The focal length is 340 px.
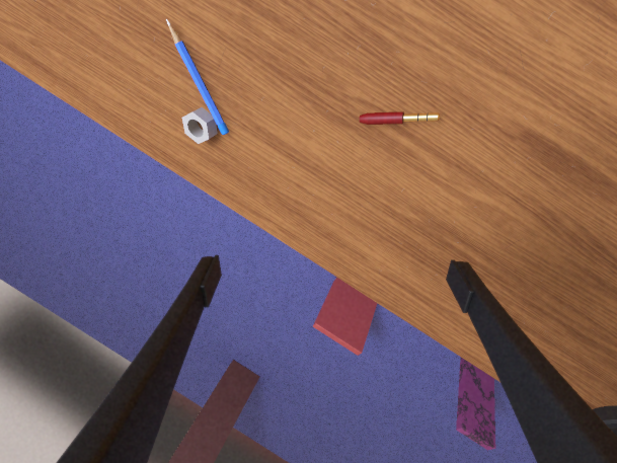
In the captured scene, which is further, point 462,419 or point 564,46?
point 462,419

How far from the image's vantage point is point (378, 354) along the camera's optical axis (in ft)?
6.80

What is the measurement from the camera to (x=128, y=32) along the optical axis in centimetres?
36.1

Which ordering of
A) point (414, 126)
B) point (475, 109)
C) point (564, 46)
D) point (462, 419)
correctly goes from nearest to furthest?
point (564, 46) → point (475, 109) → point (414, 126) → point (462, 419)

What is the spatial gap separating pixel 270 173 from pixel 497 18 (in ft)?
0.83

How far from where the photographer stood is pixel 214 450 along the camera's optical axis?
2449 mm

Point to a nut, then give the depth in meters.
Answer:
[195, 128], 0.392 meters

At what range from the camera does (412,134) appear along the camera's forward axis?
0.31 m

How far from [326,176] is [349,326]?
1.38 metres

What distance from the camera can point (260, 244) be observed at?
1.89 m

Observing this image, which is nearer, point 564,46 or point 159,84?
point 564,46

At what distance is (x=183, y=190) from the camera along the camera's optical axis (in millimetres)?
1866

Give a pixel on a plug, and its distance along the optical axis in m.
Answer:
[395, 118], 0.297 m

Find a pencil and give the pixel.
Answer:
[199,81]

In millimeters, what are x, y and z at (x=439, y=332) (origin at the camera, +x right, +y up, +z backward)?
(174, -135, -449)

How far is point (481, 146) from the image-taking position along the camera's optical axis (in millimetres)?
294

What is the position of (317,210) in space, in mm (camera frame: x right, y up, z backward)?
(11, 25, -404)

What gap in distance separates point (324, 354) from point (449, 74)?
2.25 m

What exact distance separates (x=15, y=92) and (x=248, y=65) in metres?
2.32

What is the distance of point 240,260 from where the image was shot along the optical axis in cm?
204.5
